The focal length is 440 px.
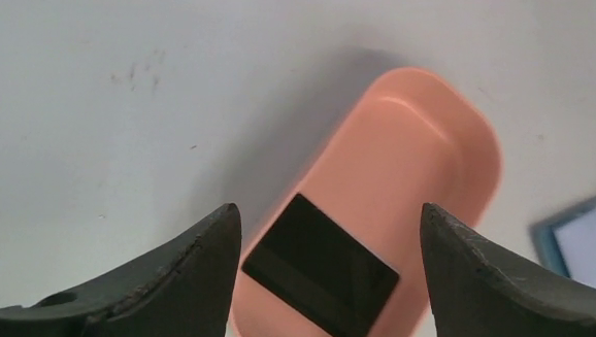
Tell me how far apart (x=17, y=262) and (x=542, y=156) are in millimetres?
346

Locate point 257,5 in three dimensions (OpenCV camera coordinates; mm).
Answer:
(-26, -105, 286)

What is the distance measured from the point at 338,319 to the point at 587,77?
28.8cm

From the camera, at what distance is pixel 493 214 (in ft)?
1.004

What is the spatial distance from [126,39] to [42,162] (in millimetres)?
82

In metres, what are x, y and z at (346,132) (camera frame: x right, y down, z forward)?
(0.032, -0.023, 0.285)

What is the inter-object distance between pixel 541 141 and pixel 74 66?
1.057 ft

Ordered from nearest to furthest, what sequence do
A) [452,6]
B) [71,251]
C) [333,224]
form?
[71,251] → [333,224] → [452,6]

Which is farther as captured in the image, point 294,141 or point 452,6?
point 452,6

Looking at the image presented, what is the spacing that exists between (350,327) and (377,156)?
10.8 centimetres

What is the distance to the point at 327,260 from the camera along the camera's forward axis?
26.6cm

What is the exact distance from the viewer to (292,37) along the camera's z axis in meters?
0.289

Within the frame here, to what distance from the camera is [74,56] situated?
0.255 metres

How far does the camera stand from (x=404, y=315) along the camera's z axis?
251 millimetres

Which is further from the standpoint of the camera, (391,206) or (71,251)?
(391,206)

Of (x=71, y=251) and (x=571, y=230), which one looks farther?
(x=571, y=230)

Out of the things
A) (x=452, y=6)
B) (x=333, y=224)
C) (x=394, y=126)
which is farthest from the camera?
(x=452, y=6)

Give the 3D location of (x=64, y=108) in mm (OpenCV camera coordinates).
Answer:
(-126, -33, 249)

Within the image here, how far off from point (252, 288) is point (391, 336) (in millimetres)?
83

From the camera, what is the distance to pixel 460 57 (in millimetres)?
320

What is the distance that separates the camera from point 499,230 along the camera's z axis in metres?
0.305

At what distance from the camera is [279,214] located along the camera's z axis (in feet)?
0.859

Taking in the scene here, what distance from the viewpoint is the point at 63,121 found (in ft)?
0.815
